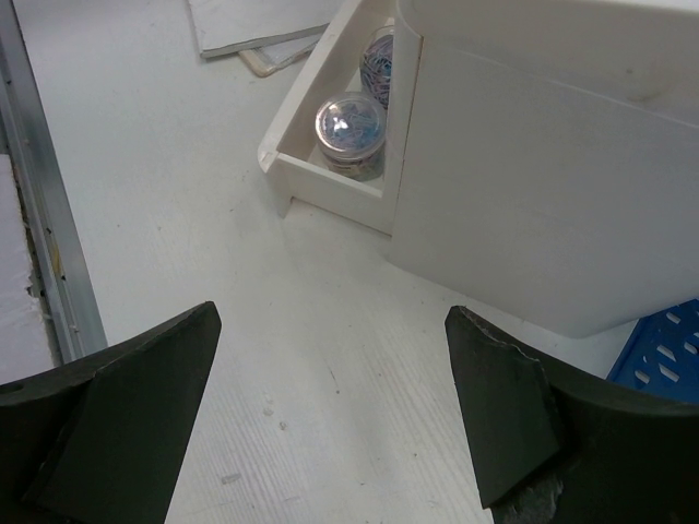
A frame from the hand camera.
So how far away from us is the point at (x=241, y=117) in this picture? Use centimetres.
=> 41.8
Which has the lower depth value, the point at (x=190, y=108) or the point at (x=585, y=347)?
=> point at (x=585, y=347)
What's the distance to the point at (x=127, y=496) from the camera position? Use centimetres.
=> 9.0
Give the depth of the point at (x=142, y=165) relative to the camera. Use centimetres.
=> 40.3
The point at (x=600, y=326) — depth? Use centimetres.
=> 29.8
